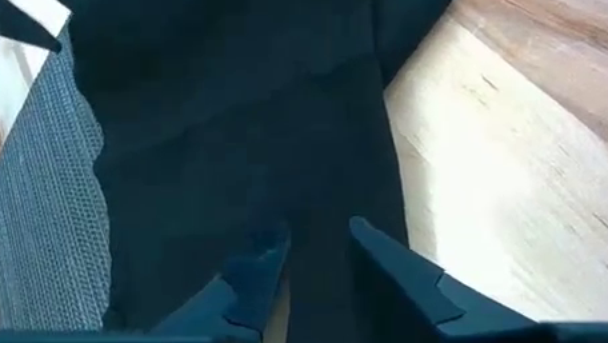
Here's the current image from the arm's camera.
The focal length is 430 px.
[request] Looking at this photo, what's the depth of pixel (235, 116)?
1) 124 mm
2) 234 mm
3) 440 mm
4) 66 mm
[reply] 2
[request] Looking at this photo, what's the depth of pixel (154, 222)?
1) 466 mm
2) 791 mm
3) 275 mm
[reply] 3
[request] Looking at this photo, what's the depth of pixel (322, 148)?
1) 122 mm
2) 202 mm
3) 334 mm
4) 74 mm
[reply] 2
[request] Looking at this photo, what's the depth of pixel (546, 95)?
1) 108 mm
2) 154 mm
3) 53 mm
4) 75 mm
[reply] 2
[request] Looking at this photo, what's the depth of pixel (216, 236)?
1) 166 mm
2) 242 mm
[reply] 2
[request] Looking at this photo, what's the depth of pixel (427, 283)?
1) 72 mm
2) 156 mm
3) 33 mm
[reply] 1
